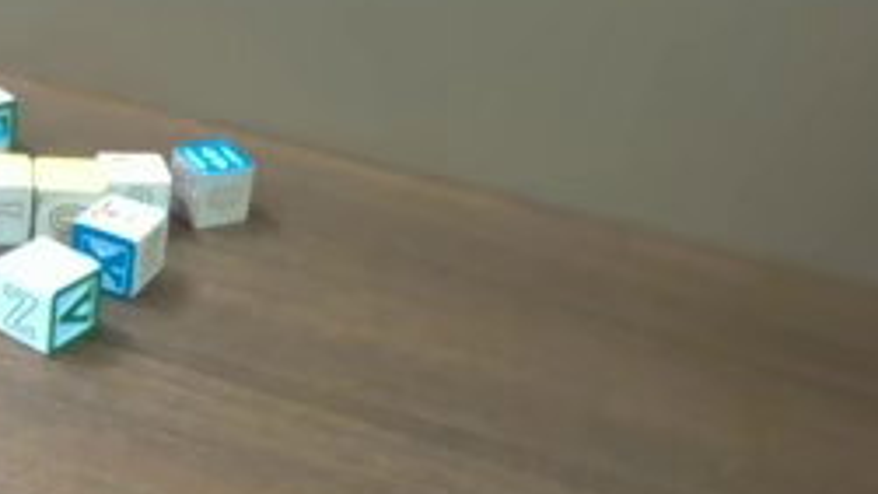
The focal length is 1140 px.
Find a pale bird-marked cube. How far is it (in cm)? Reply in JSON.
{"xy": [43, 292], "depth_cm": 42.0}
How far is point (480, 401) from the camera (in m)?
0.457
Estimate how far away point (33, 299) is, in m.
0.423
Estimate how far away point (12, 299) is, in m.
0.430
